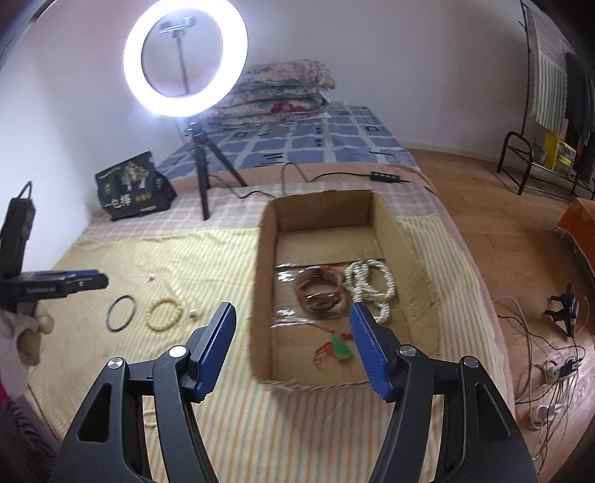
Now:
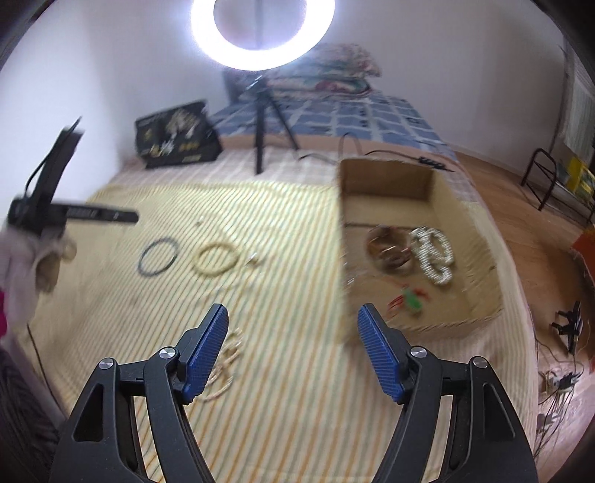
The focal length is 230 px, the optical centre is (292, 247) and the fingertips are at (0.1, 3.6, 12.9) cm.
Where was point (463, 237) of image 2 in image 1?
[404, 267]
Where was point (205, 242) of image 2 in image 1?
[156, 298]
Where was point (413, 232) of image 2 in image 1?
[349, 267]
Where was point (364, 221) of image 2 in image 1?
[297, 263]
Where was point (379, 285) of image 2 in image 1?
[305, 332]
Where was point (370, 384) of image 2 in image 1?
[296, 428]
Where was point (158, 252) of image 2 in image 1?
[121, 309]
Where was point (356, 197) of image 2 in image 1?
[292, 235]
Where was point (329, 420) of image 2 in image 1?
[260, 459]
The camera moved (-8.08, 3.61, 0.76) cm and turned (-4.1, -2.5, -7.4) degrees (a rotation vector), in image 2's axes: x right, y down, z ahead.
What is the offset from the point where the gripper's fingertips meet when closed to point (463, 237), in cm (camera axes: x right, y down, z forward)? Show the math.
In image 1: (404, 267)
Lens distortion: too large to triangulate
Depth by eye ≈ 23.7 cm
Right of the camera ≈ 22.1 cm
Down from the camera ≈ -1.3 cm
From the fingertips = (right, down, depth) - fingertips = (22.1, -1.3, 23.7) - (0.1, 3.6, 12.9) = (22.0, -4.9, 10.8) cm
Would closing now pinch that exact spot? no
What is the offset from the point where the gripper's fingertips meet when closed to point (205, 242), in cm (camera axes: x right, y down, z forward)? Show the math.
In image 1: (156, 298)
Lens distortion: too large to triangulate
Depth by eye ≈ 30.8 cm
Right of the camera ≈ -12.4 cm
Down from the camera ≈ -0.7 cm
From the fingertips = (right, down, depth) - fingertips = (-12.4, -0.7, 30.8) - (0.1, 3.6, 12.9) = (-12.5, -4.3, 17.9) cm
Would closing now pinch that exact spot? no
